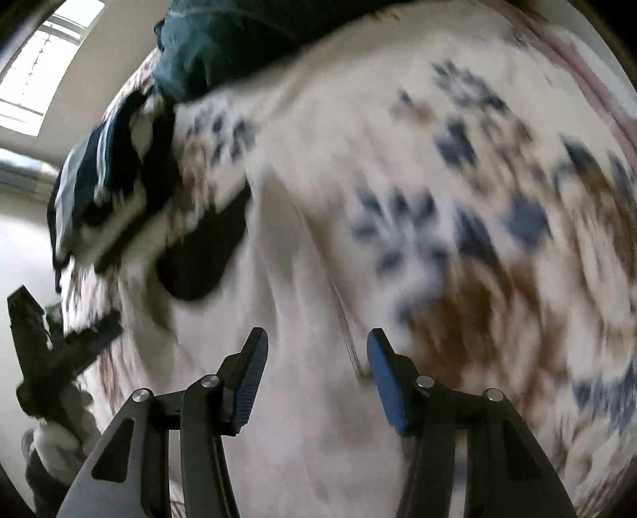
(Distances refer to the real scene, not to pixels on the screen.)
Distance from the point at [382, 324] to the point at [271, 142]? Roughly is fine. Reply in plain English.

The vector from the point at [271, 142] to the point at [382, 324] has a length of 0.20 m.

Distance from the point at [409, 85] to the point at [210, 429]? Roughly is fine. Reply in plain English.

The vector from the point at [210, 429] to the point at [409, 85] has a length of 0.28 m.

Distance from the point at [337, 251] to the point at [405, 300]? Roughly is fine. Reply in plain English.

The vector from the point at [405, 300] to the point at [337, 251] has a length of 0.06 m.

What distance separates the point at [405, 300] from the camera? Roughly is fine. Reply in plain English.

The point at [405, 300] is at a depth of 0.16 m.

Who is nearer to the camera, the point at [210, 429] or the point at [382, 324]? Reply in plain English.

Weighing the point at [210, 429] against the point at [382, 324] for camera distance, the nearer is the point at [210, 429].

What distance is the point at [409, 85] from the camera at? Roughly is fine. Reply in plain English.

The distance from the camera to the point at [409, 85] comes out to 0.17 m.

